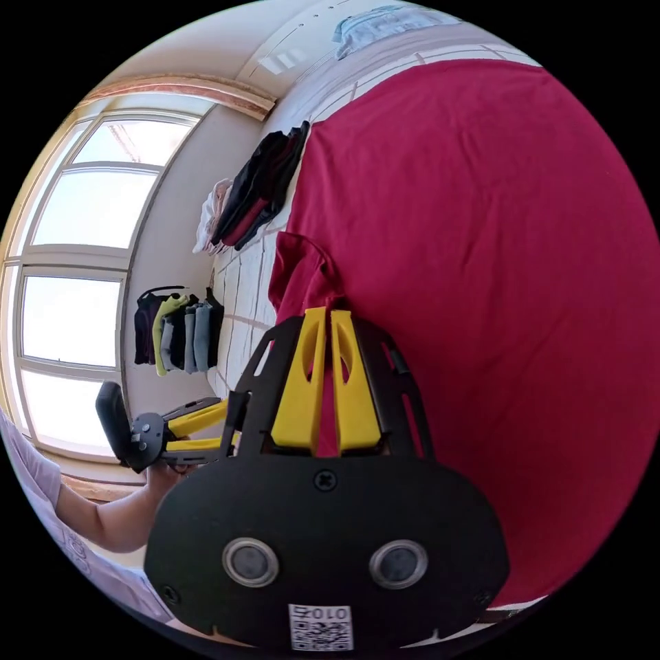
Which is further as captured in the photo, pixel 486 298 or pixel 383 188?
pixel 383 188

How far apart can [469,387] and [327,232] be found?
0.212m

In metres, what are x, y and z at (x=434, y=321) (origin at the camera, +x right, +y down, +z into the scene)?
(0.070, -0.011, 0.119)

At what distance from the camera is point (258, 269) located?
369mm

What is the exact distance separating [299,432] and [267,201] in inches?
15.60

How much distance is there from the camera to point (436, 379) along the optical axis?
115mm

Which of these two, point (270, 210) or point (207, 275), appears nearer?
point (270, 210)

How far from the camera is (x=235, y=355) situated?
449mm

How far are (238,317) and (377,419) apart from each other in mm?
468

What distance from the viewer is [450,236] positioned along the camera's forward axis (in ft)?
0.363

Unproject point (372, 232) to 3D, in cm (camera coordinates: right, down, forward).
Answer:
(3.9, -9.8, 16.2)

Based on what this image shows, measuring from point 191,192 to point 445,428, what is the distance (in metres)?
1.419

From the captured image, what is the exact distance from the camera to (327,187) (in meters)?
0.218

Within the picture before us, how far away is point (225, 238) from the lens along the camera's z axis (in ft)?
1.507

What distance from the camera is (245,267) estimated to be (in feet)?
1.469

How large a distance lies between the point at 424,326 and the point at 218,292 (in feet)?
2.601

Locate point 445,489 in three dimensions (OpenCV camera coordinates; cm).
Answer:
(3.4, 4.5, 4.0)

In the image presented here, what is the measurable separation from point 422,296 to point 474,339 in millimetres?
47

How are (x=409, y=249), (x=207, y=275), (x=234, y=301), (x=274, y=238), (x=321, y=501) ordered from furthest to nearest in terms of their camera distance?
1. (x=207, y=275)
2. (x=234, y=301)
3. (x=274, y=238)
4. (x=409, y=249)
5. (x=321, y=501)

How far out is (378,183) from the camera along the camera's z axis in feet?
0.520

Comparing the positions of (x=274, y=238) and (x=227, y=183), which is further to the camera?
(x=227, y=183)

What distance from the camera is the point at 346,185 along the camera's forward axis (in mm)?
193

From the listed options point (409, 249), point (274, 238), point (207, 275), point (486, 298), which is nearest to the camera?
point (486, 298)
